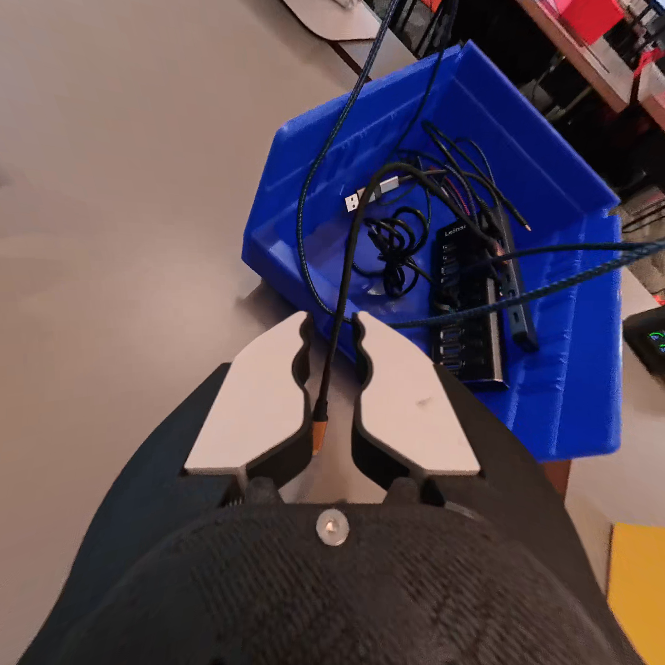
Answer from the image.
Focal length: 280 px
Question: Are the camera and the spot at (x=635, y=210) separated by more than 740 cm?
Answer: No.

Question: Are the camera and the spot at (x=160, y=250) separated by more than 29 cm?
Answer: No.

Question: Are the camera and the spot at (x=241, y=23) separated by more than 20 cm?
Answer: Yes.

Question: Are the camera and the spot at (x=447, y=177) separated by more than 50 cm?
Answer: No.

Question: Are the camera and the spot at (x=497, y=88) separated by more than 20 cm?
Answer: Yes.

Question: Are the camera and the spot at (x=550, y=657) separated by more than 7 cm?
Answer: No.

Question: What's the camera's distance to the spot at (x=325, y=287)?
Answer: Roughly 15.9 cm from the viewpoint.

